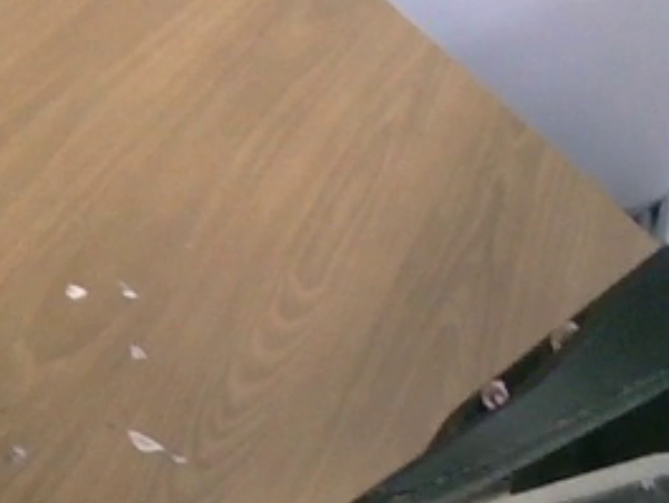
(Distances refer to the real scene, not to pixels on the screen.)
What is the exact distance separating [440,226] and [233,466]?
0.214 meters

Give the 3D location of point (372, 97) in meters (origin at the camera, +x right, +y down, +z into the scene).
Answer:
(0.019, -0.082, 0.555)

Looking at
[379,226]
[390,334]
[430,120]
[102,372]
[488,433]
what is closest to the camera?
[488,433]

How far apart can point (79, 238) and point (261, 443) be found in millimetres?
103

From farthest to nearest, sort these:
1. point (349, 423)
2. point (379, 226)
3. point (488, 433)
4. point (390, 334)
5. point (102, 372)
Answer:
1. point (379, 226)
2. point (390, 334)
3. point (349, 423)
4. point (102, 372)
5. point (488, 433)

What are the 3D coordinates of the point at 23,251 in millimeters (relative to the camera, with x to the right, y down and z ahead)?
(-111, 0, 348)

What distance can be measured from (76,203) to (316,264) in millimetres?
116

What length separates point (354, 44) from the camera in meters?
0.576

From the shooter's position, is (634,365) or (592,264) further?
(592,264)

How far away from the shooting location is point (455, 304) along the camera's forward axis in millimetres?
493

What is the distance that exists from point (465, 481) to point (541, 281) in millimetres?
412

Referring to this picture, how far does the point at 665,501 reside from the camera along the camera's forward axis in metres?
0.121

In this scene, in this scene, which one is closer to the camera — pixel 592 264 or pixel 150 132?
pixel 150 132

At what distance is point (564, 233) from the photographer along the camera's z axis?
1.966 ft

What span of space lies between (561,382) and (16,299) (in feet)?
0.736

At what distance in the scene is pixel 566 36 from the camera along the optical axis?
26.43 inches

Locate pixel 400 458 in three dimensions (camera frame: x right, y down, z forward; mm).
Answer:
(27, 86, 408)

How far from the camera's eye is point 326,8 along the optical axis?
1.903ft

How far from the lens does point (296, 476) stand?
36.7cm

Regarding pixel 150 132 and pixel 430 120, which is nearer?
pixel 150 132

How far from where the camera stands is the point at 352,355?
0.425 m

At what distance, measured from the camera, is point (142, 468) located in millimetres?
326

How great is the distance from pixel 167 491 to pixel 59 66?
0.626 ft
